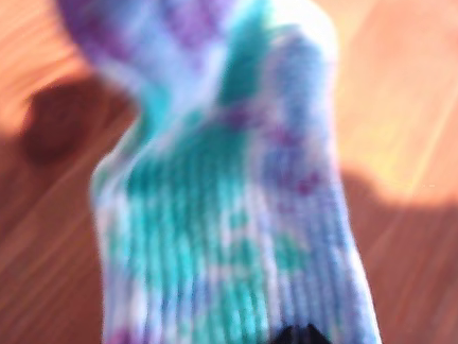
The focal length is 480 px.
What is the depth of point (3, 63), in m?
0.143
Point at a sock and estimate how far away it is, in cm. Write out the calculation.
Pixel: (228, 246)
Opposite edges: (93, 206), (340, 178)
Span in the image = √((340 - 93)² + (206 - 178)²) = 249 px
Physical span ≈ 7.5 cm
Distance from the camera = focal length × physical span / span in the image = 480 × 7.5 / 249 = 14.5 cm
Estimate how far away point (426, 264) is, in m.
0.167
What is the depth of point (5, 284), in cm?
12.3
